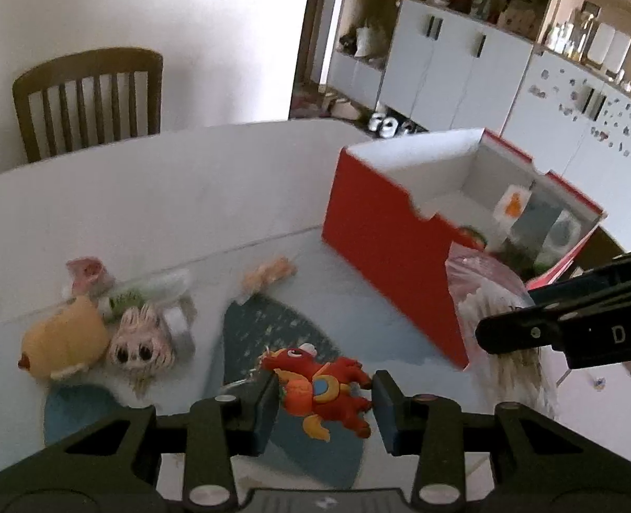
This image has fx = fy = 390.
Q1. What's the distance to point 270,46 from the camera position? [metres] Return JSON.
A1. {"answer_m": 1.183}

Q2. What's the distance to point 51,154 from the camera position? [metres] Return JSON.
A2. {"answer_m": 0.952}

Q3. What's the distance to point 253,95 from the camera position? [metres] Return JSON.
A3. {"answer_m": 1.281}

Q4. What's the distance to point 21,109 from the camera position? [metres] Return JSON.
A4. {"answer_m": 0.793}

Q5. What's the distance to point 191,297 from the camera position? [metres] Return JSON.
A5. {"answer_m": 0.333}

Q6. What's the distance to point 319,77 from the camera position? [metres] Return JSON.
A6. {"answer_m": 2.981}

